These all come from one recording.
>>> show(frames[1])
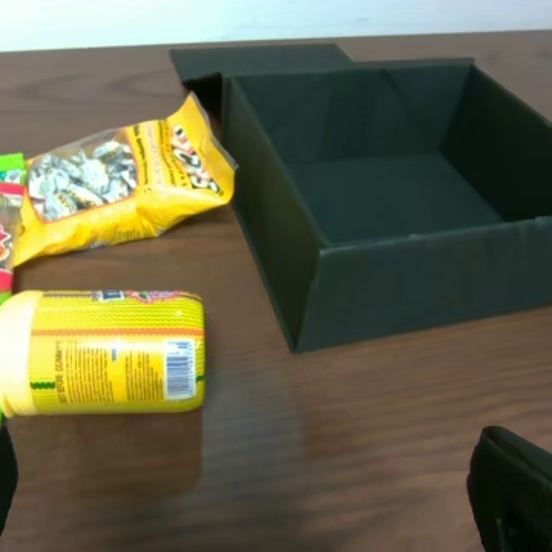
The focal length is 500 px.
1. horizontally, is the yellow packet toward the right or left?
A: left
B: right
A
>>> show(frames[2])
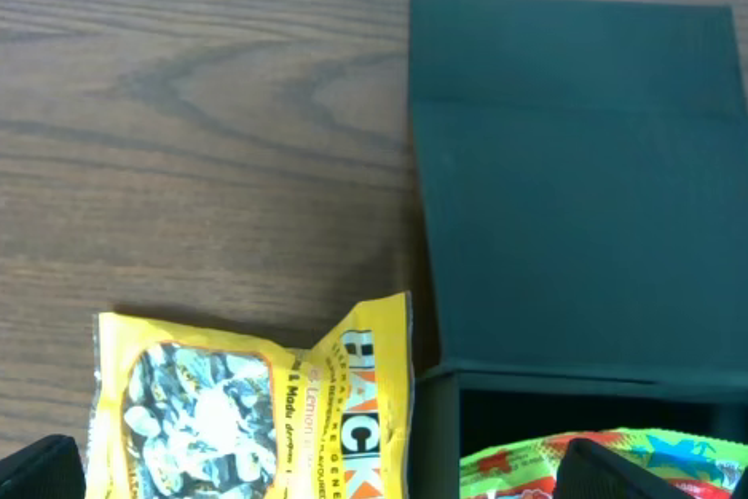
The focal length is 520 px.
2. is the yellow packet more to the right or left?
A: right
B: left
B
